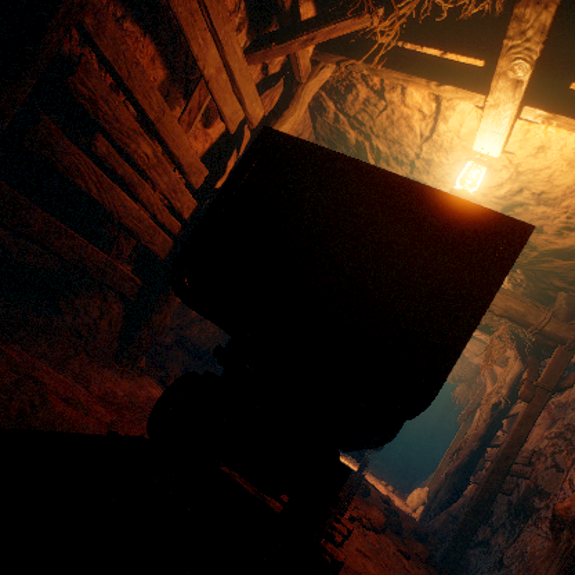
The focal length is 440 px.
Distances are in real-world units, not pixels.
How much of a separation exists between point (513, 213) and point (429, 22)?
114 inches

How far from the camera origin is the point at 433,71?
178 inches

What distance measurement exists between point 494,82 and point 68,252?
3860mm

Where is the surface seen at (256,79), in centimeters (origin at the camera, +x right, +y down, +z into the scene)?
(-39, -230, 506)

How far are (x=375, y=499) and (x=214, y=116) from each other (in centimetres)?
730

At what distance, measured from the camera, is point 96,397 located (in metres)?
3.64

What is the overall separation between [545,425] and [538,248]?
3447mm

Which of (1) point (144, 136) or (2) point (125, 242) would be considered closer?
(1) point (144, 136)

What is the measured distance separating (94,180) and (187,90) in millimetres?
1449

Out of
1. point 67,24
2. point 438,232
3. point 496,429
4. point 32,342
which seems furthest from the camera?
point 496,429

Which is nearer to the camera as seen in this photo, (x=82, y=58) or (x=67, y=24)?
(x=67, y=24)

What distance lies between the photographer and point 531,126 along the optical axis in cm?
498

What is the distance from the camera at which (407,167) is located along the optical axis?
654cm

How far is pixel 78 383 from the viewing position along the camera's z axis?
3.59 metres

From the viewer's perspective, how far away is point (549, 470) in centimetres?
627

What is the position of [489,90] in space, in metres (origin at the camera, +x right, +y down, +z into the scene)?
(1.72, -1.70, 4.19)

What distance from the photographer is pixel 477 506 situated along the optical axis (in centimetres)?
659

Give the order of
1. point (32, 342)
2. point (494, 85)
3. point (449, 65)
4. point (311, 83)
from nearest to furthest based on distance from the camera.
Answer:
point (32, 342), point (494, 85), point (449, 65), point (311, 83)

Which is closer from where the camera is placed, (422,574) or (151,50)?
(151,50)

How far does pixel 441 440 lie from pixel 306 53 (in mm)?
19525

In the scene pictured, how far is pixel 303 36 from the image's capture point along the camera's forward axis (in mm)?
4408

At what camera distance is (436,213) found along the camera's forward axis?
1.55m

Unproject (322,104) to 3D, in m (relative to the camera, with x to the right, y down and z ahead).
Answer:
(0.44, -2.56, 6.50)
